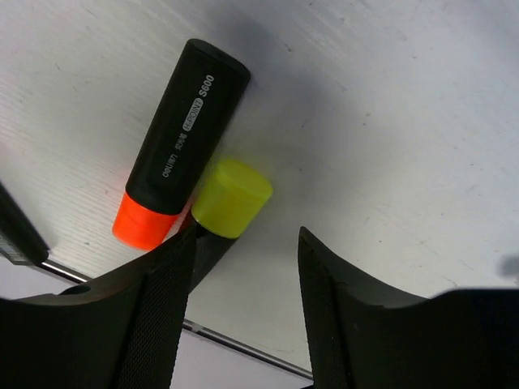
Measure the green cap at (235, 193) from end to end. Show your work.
True size ≈ 3.4 cm
Edges: (211, 231), (251, 169)
Size in pixels = sqrt((251 - 211)^2 + (231 - 169)^2) = 74 px
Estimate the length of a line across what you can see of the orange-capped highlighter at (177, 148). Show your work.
True size ≈ 2.5 cm
Edges: (147, 134), (206, 162)
Size in pixels = sqrt((206 - 147)^2 + (162 - 134)^2) = 65 px
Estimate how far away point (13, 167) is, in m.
0.157
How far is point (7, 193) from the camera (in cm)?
16.9
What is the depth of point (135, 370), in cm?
7.8
